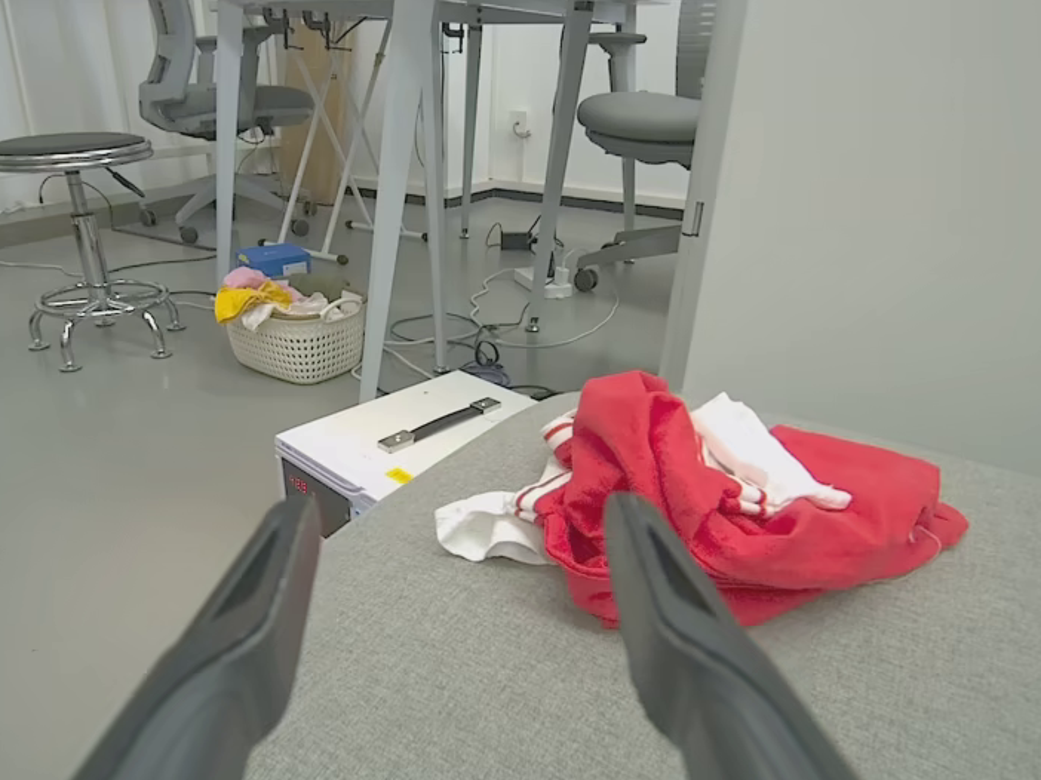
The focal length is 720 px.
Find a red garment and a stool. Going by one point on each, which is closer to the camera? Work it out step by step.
Red garment: pixel (777, 559), depth: about 28.0 cm
Stool: pixel (65, 151), depth: about 142.0 cm
Depths: 28.0 < 142.0
Answer: red garment
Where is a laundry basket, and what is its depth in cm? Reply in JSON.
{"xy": [303, 349], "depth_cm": 143.5}
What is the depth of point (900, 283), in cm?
64.5
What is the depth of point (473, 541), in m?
0.371
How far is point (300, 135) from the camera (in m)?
2.825
